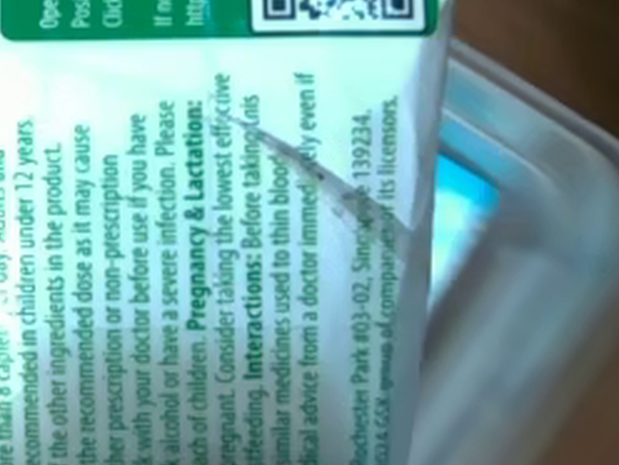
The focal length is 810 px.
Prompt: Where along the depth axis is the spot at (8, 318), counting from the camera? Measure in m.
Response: about 0.063 m

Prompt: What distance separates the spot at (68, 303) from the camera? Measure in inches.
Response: about 2.5 in

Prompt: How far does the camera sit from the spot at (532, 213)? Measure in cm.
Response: about 27.8 cm

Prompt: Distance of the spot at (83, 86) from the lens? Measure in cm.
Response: about 6.2 cm

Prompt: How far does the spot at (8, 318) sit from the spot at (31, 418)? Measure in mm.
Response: about 9 mm

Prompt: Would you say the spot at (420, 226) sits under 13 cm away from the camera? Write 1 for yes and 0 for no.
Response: 1

